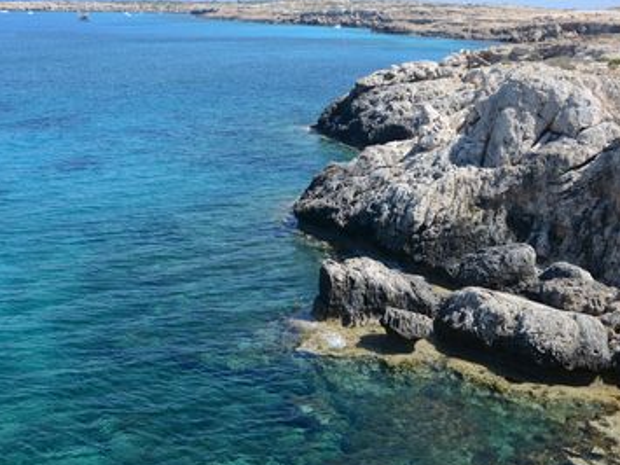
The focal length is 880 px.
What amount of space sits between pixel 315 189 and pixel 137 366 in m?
24.6

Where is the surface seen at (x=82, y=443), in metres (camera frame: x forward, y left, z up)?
(26.71, 7.05, -6.55)

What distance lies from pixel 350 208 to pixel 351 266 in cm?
1259

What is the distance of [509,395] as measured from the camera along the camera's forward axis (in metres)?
31.2

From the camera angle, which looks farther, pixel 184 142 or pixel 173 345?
pixel 184 142

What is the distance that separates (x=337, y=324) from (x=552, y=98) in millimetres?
18595

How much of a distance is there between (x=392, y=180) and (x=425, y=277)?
8831mm

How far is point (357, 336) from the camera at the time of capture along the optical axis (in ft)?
117

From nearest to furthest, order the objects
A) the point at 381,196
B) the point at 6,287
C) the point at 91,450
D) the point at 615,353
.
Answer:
the point at 91,450, the point at 615,353, the point at 6,287, the point at 381,196

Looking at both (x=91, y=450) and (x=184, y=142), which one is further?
(x=184, y=142)

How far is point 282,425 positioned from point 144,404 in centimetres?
483

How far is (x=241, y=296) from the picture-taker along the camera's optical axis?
3989cm

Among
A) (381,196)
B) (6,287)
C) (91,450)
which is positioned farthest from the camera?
(381,196)

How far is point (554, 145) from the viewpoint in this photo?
44.9 meters

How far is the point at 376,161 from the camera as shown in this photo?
56.6 meters

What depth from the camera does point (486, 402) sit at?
1209 inches

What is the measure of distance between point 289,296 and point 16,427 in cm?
1587

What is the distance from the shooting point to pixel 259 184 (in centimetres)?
6310

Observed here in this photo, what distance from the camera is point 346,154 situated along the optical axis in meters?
77.0

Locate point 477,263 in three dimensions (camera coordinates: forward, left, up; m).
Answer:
(40.80, -7.59, -1.40)

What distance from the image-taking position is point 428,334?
35.3 meters

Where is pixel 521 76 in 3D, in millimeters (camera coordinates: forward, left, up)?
(49293, -11448, 8506)

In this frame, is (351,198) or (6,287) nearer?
(6,287)
